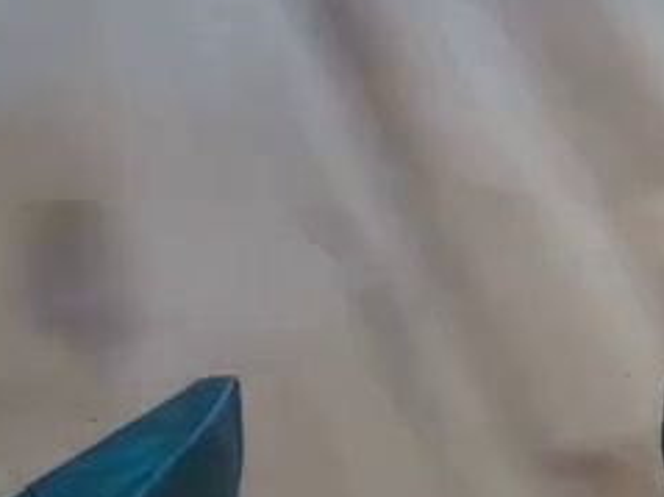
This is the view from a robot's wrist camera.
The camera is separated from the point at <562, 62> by 222 mm.
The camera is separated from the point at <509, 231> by 189 mm.
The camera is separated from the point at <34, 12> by 194 mm.
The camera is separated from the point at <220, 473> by 93 mm.
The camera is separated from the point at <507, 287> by 181 mm.
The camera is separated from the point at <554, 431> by 166 mm.
